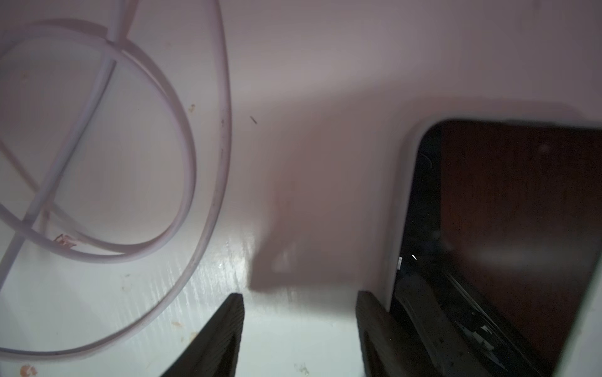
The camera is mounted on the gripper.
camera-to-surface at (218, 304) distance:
11.1 centimeters
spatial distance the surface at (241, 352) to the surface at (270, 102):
12.2 centimeters
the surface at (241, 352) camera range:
11.5 centimeters
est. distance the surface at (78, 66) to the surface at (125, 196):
5.8 centimeters
